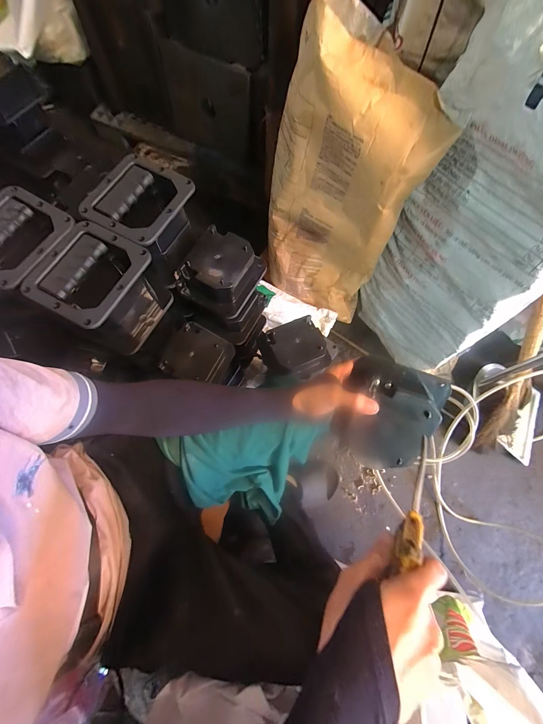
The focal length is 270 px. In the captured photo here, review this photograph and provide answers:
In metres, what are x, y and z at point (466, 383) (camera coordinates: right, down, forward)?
(0.684, 0.081, 0.938)

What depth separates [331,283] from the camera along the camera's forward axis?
862 mm

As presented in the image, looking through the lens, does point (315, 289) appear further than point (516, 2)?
Yes

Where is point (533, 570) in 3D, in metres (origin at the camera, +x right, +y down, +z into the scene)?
(0.784, 0.626, 0.762)

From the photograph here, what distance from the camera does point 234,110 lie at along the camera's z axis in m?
1.046

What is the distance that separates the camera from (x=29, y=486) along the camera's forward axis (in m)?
0.247

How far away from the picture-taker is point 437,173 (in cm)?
57.3

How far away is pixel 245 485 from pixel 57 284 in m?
0.432

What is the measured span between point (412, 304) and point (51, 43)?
156.7 centimetres

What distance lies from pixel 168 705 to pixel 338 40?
1030 millimetres

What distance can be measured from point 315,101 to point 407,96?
0.162 meters

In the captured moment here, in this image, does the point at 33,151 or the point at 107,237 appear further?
the point at 33,151

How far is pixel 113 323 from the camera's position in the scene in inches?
17.71

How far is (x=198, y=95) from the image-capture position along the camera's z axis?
1050 millimetres

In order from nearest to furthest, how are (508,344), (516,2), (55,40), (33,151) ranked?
(516,2), (33,151), (508,344), (55,40)

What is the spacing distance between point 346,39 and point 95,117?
4.081ft

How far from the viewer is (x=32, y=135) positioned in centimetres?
74.9

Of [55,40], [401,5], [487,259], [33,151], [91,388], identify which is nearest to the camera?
[91,388]

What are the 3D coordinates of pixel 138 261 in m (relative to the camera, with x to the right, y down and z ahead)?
(-0.200, -0.147, 0.417)

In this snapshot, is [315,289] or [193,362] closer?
[193,362]

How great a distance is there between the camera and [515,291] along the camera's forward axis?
0.539 meters

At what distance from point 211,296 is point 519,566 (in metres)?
1.154

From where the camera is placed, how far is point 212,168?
1086 millimetres
